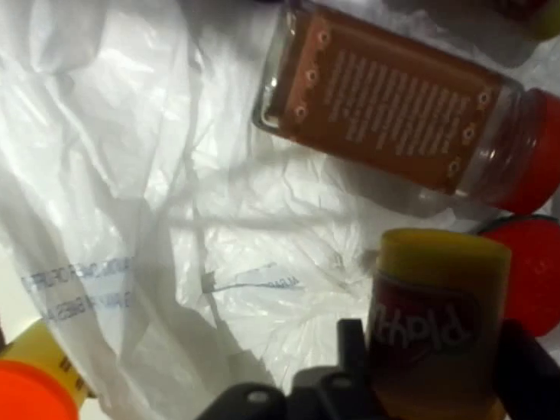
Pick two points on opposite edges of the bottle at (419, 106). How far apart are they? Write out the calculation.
True span ≈ 4.1 cm
Edges: (396, 174), (439, 50)
Apparent span = √((439 − 396)² + (174 − 50)²) = 131 px
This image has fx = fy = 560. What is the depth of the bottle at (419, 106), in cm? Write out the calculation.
Distance = focal length × true span / apparent span = 560 × 4.1 / 131 = 17.5 cm
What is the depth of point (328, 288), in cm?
24.9
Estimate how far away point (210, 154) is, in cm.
22.2
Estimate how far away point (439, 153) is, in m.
0.19
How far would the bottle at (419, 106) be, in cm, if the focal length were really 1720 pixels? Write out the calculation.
Distance = focal length × true span / apparent span = 1720 × 4.1 / 131 = 53.8 cm
